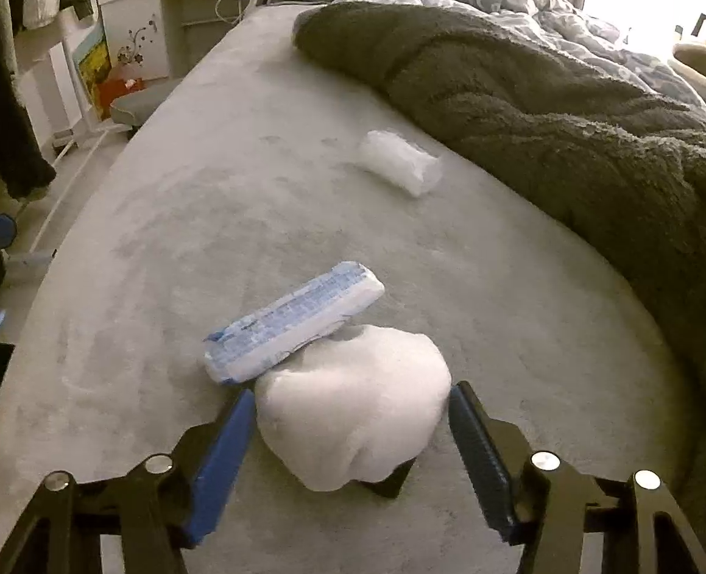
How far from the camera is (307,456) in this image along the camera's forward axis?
10.9cm

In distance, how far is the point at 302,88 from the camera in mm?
387

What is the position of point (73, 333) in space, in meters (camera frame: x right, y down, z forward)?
(-0.164, 0.027, 0.173)

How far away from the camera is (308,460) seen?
110 millimetres

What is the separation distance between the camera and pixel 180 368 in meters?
0.166

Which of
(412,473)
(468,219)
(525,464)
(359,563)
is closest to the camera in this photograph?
(525,464)

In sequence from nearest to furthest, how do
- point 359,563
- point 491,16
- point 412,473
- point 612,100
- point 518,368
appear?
point 359,563
point 412,473
point 518,368
point 612,100
point 491,16

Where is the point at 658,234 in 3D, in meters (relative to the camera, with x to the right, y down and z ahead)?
(0.194, -0.034, 0.178)

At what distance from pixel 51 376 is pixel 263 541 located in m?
0.147

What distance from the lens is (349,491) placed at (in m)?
0.136

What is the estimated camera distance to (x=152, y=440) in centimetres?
14.1

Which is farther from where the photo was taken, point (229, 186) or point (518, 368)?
point (229, 186)

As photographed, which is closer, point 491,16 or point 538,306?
point 538,306

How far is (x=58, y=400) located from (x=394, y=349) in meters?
0.176

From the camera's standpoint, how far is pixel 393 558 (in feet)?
0.388

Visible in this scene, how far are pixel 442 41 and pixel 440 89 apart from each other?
0.056 m

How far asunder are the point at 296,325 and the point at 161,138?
0.302m

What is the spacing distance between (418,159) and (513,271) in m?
0.099

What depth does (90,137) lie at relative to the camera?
1.117 m

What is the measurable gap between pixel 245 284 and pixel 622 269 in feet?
0.821

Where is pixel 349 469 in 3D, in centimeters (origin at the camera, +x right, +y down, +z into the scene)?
(-0.1, 5.7, 10.7)

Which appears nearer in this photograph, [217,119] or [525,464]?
[525,464]

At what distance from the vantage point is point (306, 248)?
0.221m
